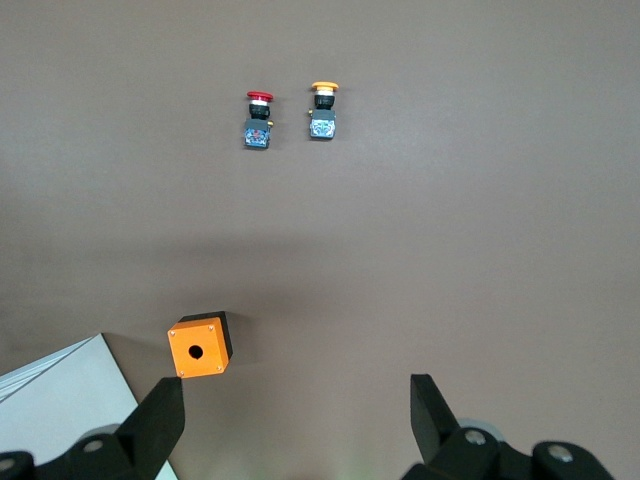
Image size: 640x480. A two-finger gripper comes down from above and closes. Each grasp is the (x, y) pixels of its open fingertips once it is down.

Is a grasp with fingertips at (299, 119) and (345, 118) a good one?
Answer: Yes

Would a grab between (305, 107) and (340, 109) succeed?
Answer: Yes

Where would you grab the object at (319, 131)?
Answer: [[303, 111], [341, 113]]

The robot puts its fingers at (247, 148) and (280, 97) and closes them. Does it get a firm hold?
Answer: Yes

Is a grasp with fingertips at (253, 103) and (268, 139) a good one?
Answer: No

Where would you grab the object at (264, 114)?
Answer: [[242, 120], [279, 123]]

